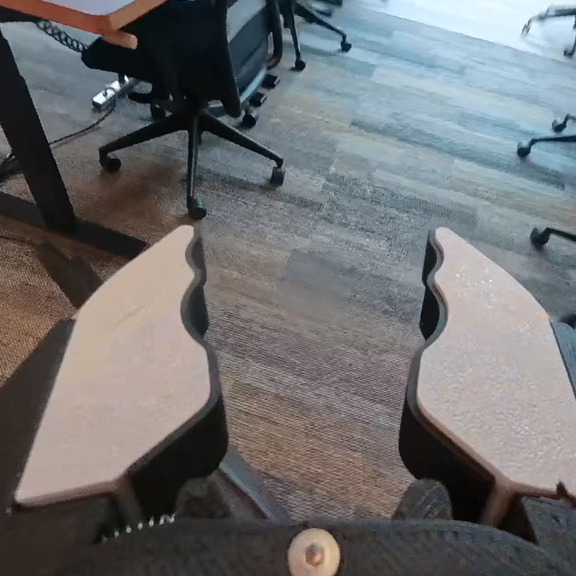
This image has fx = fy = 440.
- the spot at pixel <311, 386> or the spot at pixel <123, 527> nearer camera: the spot at pixel <123, 527>
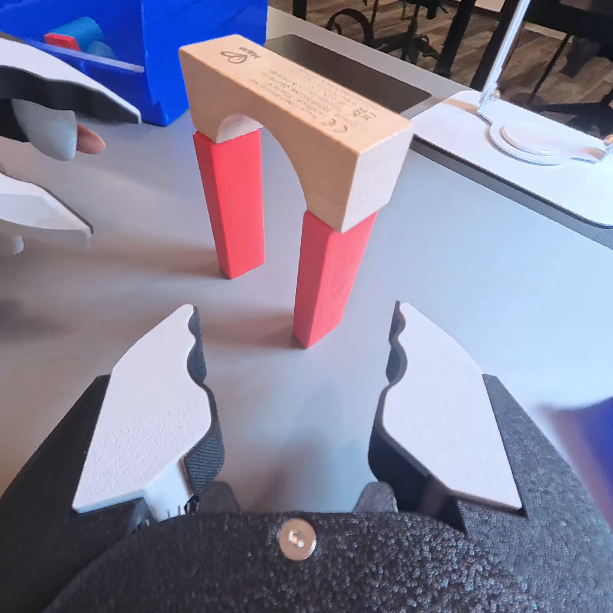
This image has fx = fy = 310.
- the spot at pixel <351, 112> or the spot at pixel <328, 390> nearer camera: the spot at pixel <351, 112>
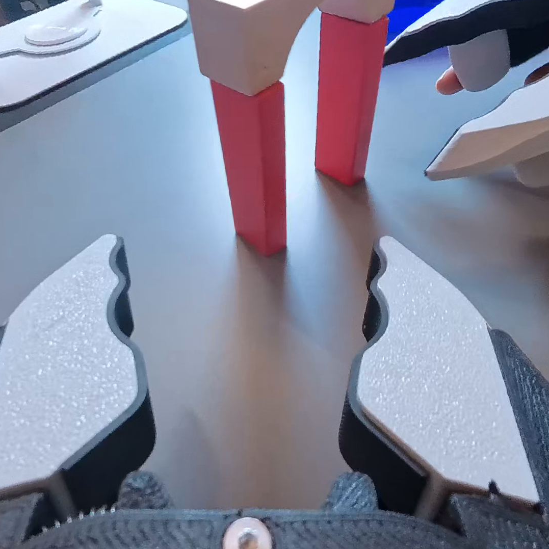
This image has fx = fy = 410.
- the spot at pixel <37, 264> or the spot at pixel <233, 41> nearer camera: the spot at pixel <233, 41>
